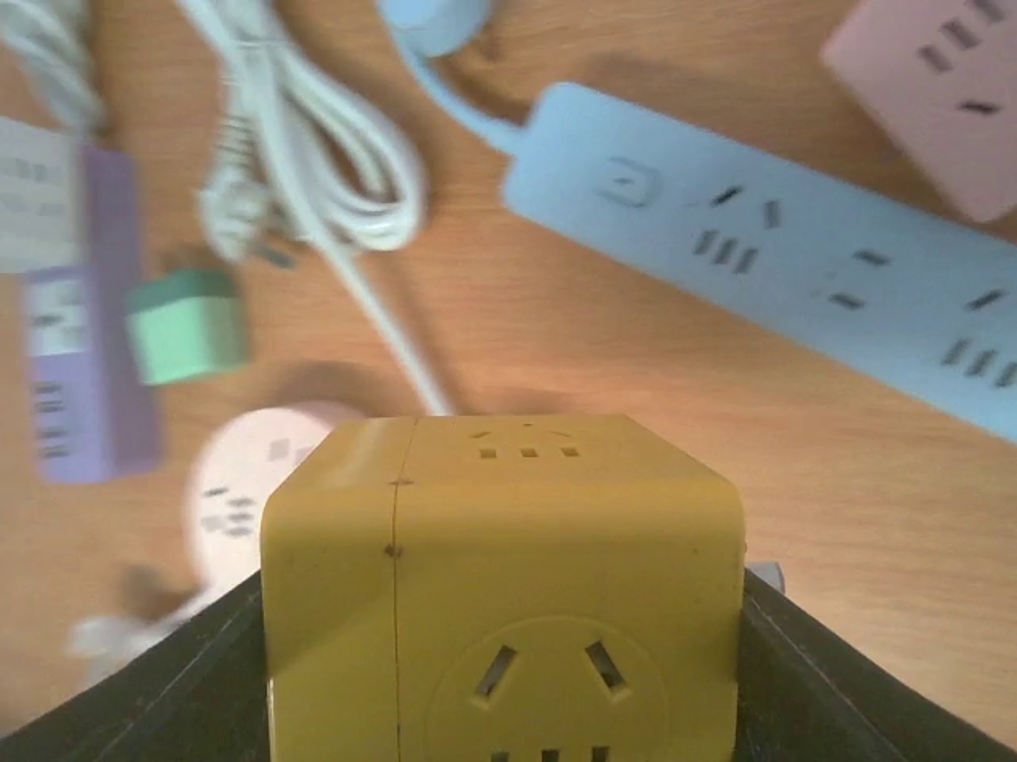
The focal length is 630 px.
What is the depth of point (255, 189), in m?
0.25
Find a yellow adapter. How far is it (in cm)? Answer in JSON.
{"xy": [496, 588], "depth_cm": 7.2}
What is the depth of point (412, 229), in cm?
22.9
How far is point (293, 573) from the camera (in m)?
0.07
